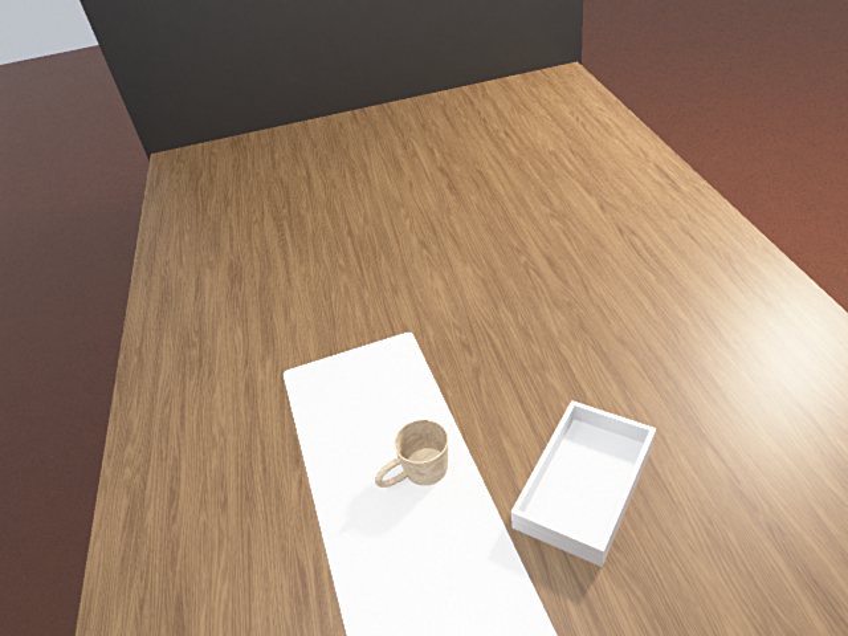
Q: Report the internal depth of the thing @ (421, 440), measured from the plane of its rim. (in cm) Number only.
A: 6
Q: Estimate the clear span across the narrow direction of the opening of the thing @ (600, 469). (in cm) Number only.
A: 11
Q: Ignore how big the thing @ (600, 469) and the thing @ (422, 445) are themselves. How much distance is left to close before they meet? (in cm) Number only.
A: 11
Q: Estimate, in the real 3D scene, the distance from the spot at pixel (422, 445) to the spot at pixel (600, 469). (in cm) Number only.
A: 25
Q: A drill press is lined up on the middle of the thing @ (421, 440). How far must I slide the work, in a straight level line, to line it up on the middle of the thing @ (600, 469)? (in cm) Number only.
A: 21
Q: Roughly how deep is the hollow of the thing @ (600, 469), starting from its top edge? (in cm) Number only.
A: 3
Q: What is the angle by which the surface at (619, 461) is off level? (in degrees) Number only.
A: 0
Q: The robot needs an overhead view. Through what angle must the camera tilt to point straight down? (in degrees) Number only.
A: 48
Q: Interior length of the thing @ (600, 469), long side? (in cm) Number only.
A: 19
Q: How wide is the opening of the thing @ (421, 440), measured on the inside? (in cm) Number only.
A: 7
